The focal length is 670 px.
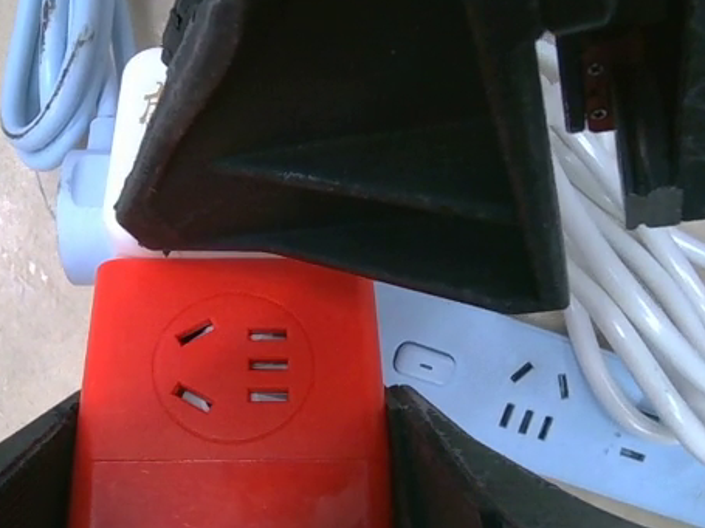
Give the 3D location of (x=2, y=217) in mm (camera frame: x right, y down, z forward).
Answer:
(-122, -16, 220)

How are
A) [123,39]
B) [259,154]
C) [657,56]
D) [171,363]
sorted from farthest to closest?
[123,39] → [171,363] → [259,154] → [657,56]

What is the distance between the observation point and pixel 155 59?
0.144m

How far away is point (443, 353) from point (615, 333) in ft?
0.164

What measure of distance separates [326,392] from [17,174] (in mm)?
156

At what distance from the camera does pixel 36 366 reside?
22.5 cm

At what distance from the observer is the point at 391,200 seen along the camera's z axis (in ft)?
0.299

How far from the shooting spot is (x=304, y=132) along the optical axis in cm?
9.4

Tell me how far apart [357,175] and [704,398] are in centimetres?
16.3

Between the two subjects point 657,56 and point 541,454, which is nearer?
point 657,56

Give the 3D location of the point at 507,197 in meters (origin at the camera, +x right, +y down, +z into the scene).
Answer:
(0.019, -0.008, 0.085)

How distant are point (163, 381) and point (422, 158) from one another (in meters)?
0.066

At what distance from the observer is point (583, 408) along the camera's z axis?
0.697 feet

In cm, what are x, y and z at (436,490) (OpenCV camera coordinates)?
(1.4, 3.8, 11.2)

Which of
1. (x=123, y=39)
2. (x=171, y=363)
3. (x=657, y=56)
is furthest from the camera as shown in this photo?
(x=123, y=39)

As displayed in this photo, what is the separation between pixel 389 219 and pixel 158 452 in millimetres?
58

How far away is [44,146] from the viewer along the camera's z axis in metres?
0.188

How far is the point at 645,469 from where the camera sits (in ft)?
0.709

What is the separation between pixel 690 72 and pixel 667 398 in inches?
6.09

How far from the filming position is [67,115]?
18.4 centimetres

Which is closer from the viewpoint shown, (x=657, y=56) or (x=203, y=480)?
(x=657, y=56)

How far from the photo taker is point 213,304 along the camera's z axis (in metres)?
0.130
